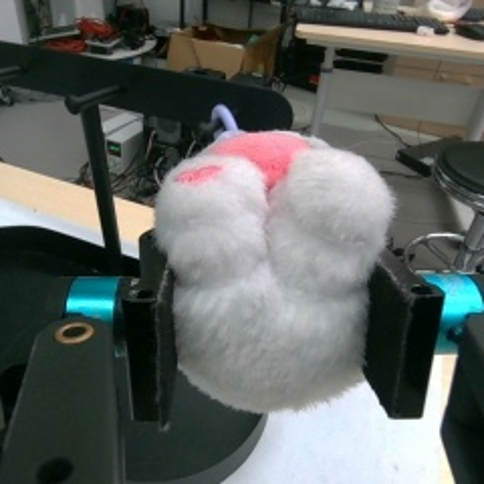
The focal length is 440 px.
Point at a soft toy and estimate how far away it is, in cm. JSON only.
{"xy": [277, 204], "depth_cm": 8.0}
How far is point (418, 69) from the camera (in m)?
1.750
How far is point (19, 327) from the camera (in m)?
0.328
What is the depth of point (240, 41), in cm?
255.8
